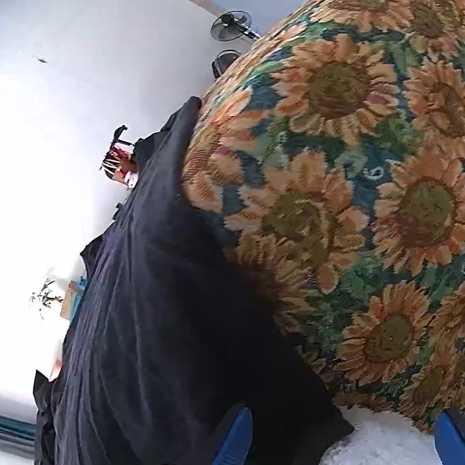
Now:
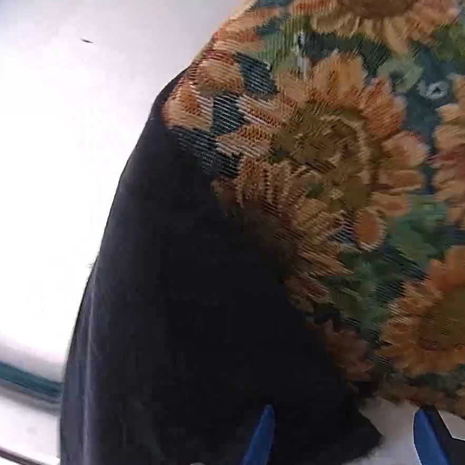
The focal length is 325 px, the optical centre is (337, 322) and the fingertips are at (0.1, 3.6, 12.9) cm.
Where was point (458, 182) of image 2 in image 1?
[390, 239]
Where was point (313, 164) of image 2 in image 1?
[290, 235]
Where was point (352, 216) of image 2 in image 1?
[316, 270]
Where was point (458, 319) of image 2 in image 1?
[396, 338]
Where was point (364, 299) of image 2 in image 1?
[324, 328]
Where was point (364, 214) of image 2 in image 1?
[324, 269]
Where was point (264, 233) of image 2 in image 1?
[257, 284]
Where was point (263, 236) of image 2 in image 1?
[256, 286]
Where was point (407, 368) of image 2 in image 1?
[358, 379]
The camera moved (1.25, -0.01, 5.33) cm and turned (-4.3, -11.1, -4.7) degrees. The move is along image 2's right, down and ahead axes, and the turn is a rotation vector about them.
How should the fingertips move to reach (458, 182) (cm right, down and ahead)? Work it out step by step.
Match in image 1: (390, 239)
Lens distortion: too large to triangulate
Depth ≈ 11.8 cm
Right of the camera ≈ 5.0 cm
Down from the camera ≈ -5.8 cm
Offset = (right, down, depth) − fingertips = (5.0, -5.8, 11.8) − (0.1, 3.6, 12.9) = (4.9, -9.4, -1.1) cm
Is that point where the fingertips would close? no
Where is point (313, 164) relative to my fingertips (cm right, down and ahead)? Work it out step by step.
Match in image 1: (290, 235)
Lens distortion: too large to triangulate
Depth ≈ 10.9 cm
Right of the camera ≈ -0.9 cm
Down from the camera ≈ -5.8 cm
Offset = (right, down, depth) − fingertips = (-0.9, -5.8, 10.9) − (0.1, 3.6, 12.9) = (-1.0, -9.4, -2.0) cm
Is that point where the fingertips would close? no
